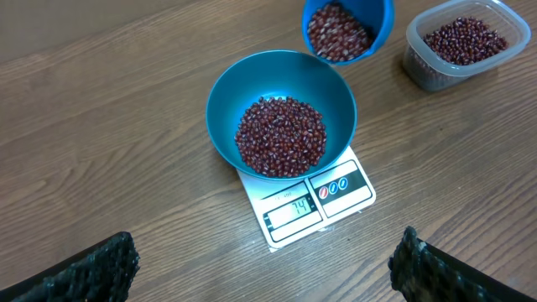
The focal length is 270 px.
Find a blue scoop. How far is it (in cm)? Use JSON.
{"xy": [373, 12], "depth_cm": 27.0}
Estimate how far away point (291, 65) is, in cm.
34.9
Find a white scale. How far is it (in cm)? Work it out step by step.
Pixel: (299, 205)
Edge pixels: (254, 212), (361, 166)
Size in the image = sqrt((361 - 254)**2 + (212 - 166)**2) = 116 px
True size ~ 15.3 cm
Depth = focal length * true size / size in the image = 270 * 15.3 / 116 = 35.6 cm
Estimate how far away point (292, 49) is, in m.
0.470
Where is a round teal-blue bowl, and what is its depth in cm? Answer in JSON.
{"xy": [274, 74], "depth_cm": 36.1}
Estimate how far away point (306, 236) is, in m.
0.346
